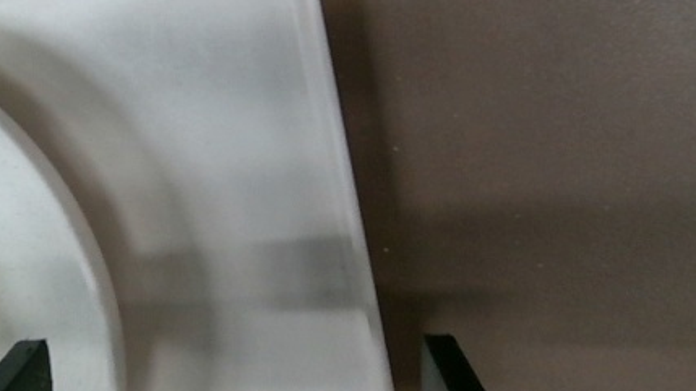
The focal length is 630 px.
Give the along-axis distance from the fingertip plane to the tray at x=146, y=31. Roughly is fine. 31 millimetres
Along the gripper frame's vertical axis, how far is the tray from where the gripper points? Roughly is fine. 83 millimetres up
Estimate the left/right move needed to align the gripper with the tray. Roughly is fine. 27 millimetres left
